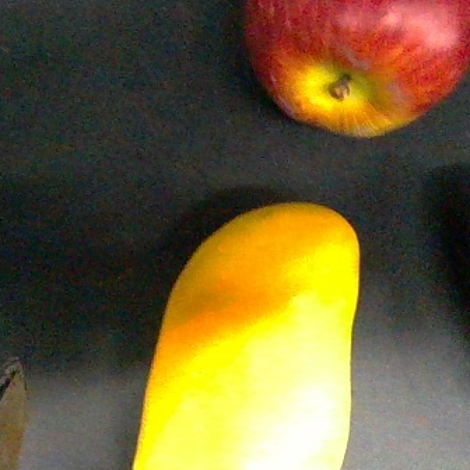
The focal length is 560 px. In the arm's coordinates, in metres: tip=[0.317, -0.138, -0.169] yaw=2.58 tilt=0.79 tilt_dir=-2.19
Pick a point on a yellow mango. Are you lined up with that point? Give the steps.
Yellow mango: at (249, 389)
Spot straight below the gripper: (222, 380)
Gap right in the picture ≈ 0.006 m
Gap up in the picture ≈ -0.002 m
Picture right, in the arm's axes = (cos(yaw), sin(yaw)) = (cos(2.58), sin(2.58)) = (-0.846, 0.533)
Picture up, in the arm's axes = (-sin(yaw), cos(yaw)) = (-0.533, -0.846)
Move = gap right · picture right + gap up · picture up = 0.006 · (-0.846, 0.533) + (-0.002) · (-0.533, -0.846) = (-0.004, 0.005) m
Goal = tip + move = (0.317, -0.138) + (-0.004, 0.005) = (0.313, -0.133) m
Length of the move = √((-0.004)² + 0.005²) = 0.006 m
Lined up (within 0.02 m)? 0.006 < 0.02, so yes
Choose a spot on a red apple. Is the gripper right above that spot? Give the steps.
Red apple: at (368, 11)
Spot straight below the gripper: (222, 380)
Gap right in the picture ≈ 0.035 m
Gap up in the picture ≈ 0.092 m
Picture right, in the arm's axes = (cos(yaw), sin(yaw)) = (cos(2.58), sin(2.58)) = (-0.846, 0.533)
Picture up, in the arm's axes = (-sin(yaw), cos(yaw)) = (-0.533, -0.846)
Move = gap right · picture right + gap up · picture up = 0.035 · (-0.846, 0.533) + 0.092 · (-0.533, -0.846) = (-0.079, -0.059) m
Goal = tip + move = (0.317, -0.138) + (-0.079, -0.059) = (0.238, -0.197) m
Length of the move = √((-0.079)² + (-0.059)²) = 0.099 m
Lined up (within 0.02 m)? 0.099 ≥ 0.02, so no
